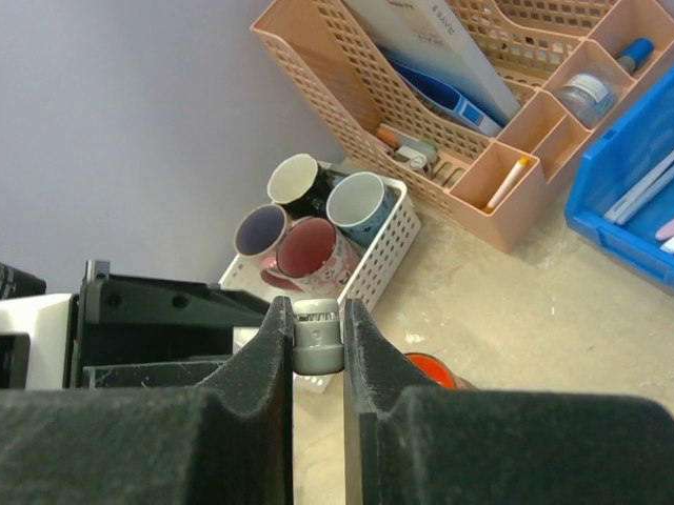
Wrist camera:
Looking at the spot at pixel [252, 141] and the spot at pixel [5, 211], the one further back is the spot at pixel [252, 141].
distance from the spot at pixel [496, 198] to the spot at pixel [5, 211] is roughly sixty-two centimetres
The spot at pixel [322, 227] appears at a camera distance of fifty-six centimetres.
